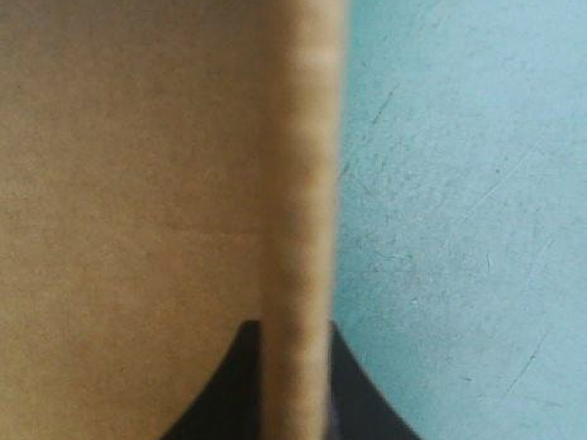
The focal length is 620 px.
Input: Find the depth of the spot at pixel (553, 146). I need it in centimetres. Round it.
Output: 38 cm
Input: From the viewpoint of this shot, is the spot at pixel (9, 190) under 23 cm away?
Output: yes
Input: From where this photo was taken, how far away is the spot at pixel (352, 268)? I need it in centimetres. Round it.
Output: 37 cm
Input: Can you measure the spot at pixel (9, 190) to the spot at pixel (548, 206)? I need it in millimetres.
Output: 301 mm
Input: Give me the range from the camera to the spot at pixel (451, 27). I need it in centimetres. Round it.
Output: 40 cm
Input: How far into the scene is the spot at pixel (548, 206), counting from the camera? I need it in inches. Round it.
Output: 14 in
